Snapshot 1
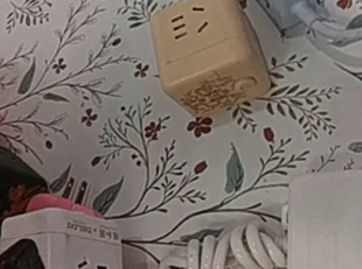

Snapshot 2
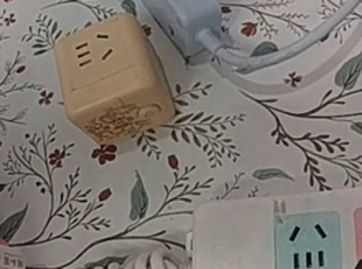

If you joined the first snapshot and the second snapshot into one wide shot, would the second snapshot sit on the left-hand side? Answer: No
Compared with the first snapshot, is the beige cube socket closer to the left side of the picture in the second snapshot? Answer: Yes
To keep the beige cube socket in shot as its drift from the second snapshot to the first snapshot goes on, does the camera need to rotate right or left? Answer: Right
